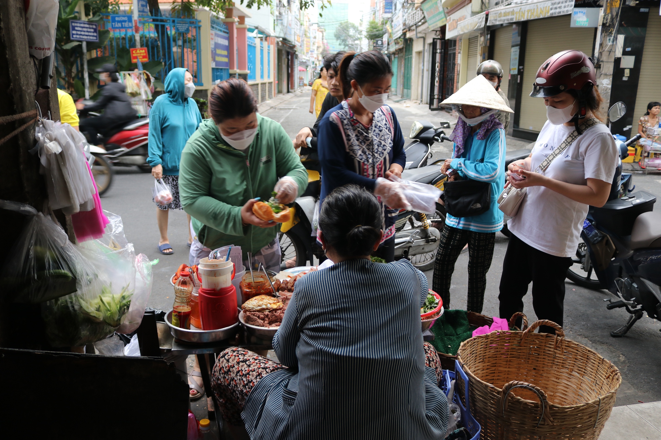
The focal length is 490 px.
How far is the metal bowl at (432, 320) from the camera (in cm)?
236.1
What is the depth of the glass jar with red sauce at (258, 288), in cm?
235.5
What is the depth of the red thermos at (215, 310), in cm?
210.2
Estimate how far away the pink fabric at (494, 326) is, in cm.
276.8
